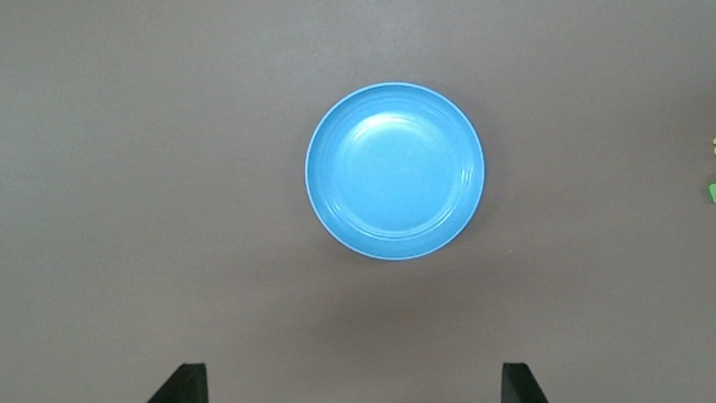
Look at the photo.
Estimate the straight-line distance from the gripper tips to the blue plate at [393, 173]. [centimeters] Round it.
41 cm.
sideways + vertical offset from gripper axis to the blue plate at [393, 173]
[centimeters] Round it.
2 cm right, 4 cm up.
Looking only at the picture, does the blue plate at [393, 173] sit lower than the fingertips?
No.
